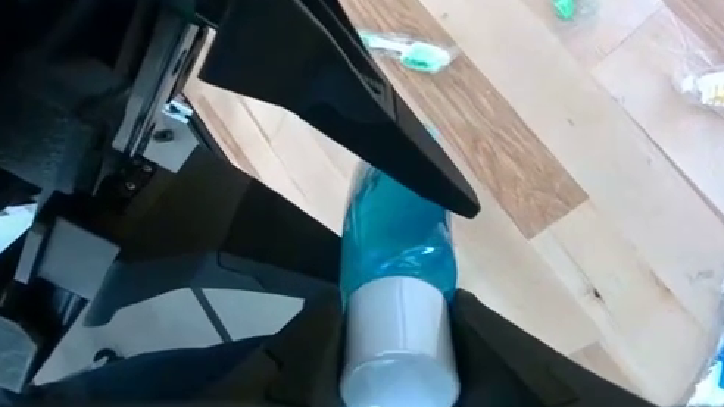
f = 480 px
Q1. In this picture, how far from the camera is the white cap near <395, 347>? Spell it out.
A1. Eight centimetres

Q2. At what distance from the camera does the surface at <649, 224> appear? Spell it out.
A2. Twenty-six centimetres

Q3. depth of the surface at <61, 25>
Spell it out.
A3. Eight centimetres

Q4. Estimate the real-world distance between the white cap near <395, 347> and the surface at <278, 238>. Spell it out.
A4. Six centimetres

